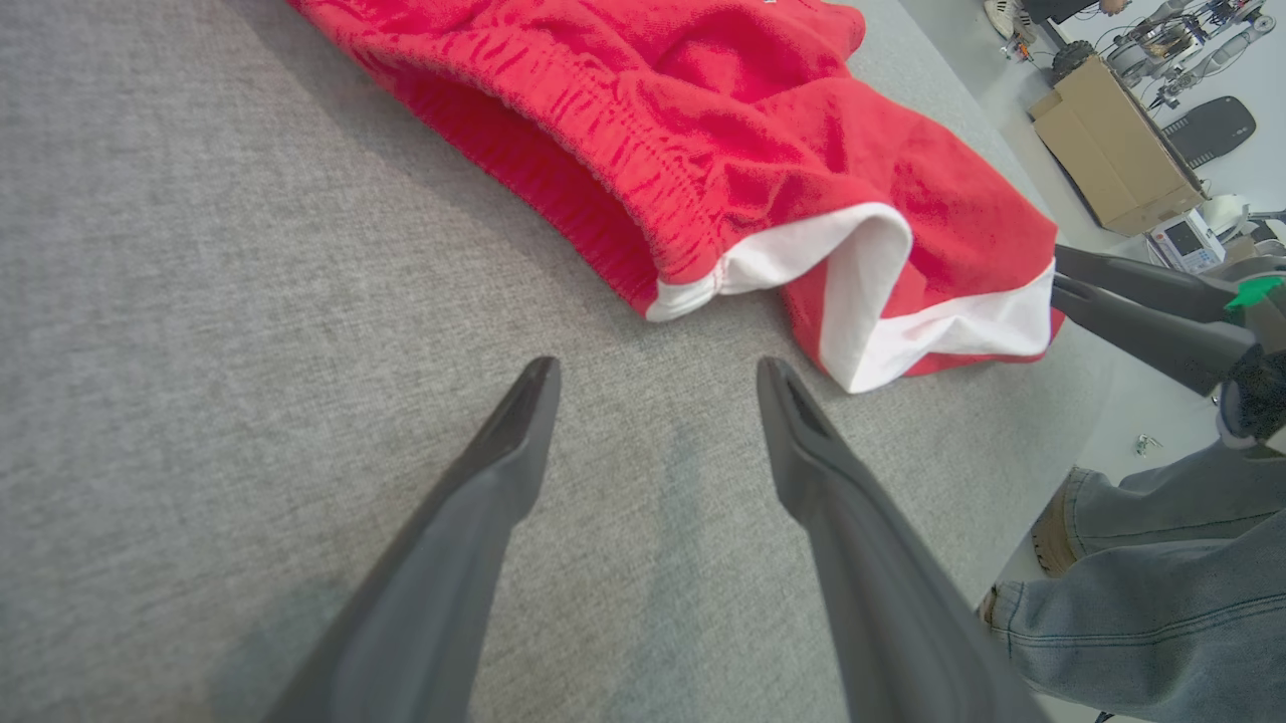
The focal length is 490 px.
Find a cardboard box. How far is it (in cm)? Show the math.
Pixel: (1096, 129)
Endpoints: (1057, 84), (1163, 220)
Size in the image = sqrt((1163 - 1057)^2 + (220 - 84)^2) = 172 px
Actual size: about 67.7 cm
Distance from the camera = focal length * actual size / size in the image = 490 * 67.7 / 172 = 192.9 cm
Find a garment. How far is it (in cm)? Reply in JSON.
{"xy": [671, 118], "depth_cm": 11.6}
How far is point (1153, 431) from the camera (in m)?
1.231
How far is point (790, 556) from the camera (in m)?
0.140
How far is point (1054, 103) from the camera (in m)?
1.951
